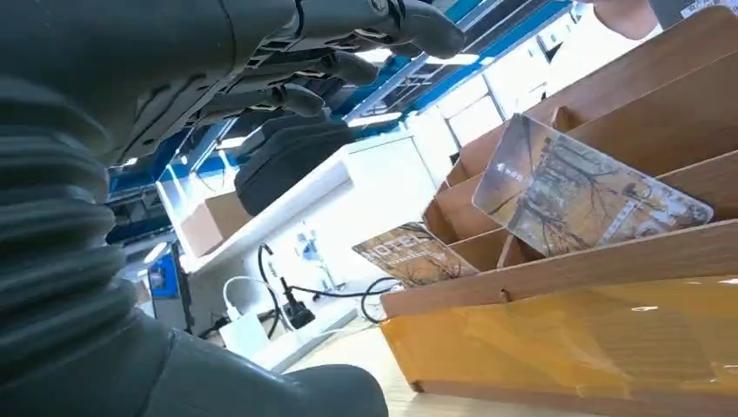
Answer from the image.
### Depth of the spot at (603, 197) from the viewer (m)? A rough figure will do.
about 0.16 m

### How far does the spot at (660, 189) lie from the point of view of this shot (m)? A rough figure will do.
about 0.14 m

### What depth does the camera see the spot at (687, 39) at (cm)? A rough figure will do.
about 20 cm

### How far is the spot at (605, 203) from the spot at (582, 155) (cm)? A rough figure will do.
about 2 cm

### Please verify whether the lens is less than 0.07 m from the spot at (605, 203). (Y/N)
N

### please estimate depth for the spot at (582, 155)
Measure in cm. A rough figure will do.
about 16 cm

